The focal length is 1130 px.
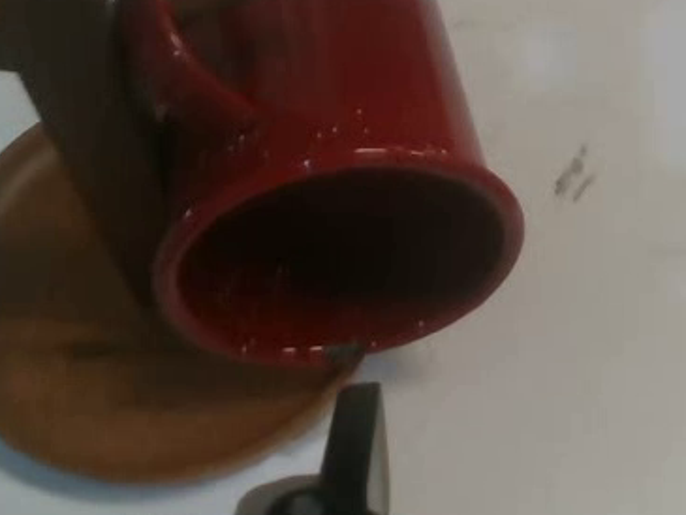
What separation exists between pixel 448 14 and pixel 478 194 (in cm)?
18.0

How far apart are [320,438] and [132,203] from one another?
0.107 meters

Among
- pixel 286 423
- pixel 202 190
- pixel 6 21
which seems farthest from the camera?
pixel 286 423

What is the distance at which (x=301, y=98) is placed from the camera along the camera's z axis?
283 mm

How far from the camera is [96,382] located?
1.240ft

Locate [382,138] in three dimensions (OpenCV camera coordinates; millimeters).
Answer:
(9, -29, 274)

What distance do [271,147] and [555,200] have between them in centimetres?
16.7

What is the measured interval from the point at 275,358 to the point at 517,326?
0.098 meters

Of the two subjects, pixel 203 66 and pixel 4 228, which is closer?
pixel 203 66

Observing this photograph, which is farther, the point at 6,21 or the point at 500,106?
the point at 500,106

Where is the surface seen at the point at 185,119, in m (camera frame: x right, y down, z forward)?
(-0.039, -0.034, 0.282)

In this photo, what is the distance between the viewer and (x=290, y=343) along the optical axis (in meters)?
0.339

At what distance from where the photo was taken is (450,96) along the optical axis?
303mm

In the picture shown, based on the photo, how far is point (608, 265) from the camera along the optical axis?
1.312 ft

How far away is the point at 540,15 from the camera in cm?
45.0

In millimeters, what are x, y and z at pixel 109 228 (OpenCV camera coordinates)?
(-67, -9, 333)

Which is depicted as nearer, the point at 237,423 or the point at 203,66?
the point at 203,66

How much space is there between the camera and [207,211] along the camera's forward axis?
0.279m

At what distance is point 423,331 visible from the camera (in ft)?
1.119

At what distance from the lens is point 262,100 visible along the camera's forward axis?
286 millimetres

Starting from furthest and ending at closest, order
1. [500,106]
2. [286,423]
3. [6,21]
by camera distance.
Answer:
[500,106] > [286,423] > [6,21]

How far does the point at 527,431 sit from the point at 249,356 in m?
0.103

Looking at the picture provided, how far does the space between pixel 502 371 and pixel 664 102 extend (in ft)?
0.420
